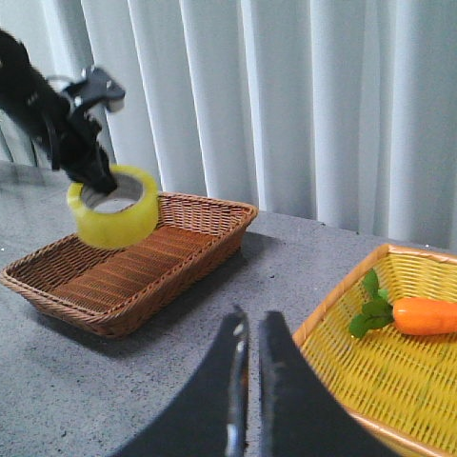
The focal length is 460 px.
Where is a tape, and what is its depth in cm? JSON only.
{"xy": [107, 230], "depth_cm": 54.6}
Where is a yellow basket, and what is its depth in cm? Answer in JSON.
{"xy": [435, 395], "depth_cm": 45.0}
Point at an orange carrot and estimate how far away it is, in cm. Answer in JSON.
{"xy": [418, 316], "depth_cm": 51.1}
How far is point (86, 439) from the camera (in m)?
0.46
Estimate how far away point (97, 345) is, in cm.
58.6
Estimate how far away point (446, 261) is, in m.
0.56
